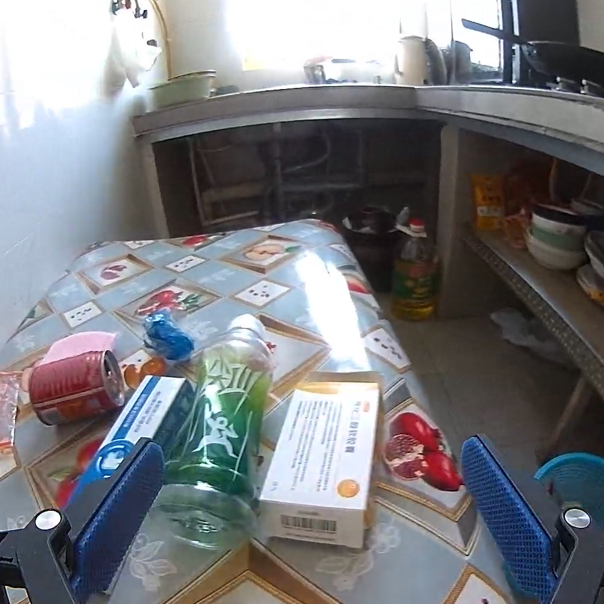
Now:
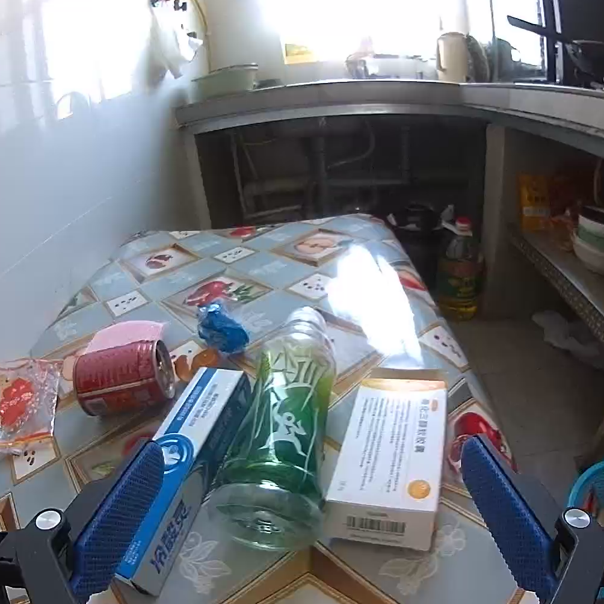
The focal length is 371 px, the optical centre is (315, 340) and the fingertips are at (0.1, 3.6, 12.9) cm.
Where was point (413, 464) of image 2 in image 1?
[343, 464]
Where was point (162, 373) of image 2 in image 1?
[111, 382]
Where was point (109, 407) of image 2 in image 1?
[64, 416]
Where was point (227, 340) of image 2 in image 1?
[172, 348]
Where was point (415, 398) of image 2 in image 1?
[347, 400]
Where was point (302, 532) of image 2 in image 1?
[236, 530]
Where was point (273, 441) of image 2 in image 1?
[205, 444]
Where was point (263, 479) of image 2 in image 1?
[198, 480]
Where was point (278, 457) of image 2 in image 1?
[210, 459]
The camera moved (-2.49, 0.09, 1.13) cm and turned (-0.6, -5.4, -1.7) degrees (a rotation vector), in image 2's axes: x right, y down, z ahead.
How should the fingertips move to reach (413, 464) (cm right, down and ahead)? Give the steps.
Match in image 1: (343, 464)
Lens distortion: too large to triangulate
Depth ≈ 22.6 cm
Right of the camera ≈ 6.4 cm
Down from the camera ≈ 8.1 cm
From the fingertips = (right, down, depth) - fingertips = (6.4, 8.1, 22.6) - (0.1, 3.6, 12.9) = (6.3, 4.5, 9.7) cm
Between the fingers? no
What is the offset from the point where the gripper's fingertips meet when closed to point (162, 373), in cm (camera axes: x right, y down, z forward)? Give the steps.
Match in image 1: (111, 382)
Lens distortion: too large to triangulate
Depth ≈ 33.2 cm
Right of the camera ≈ -14.6 cm
Down from the camera ≈ 3.2 cm
From the fingertips = (right, down, depth) - fingertips = (-14.6, 3.2, 33.2) - (0.1, 3.6, 12.9) = (-14.7, -0.4, 20.3) cm
Between the fingers? no
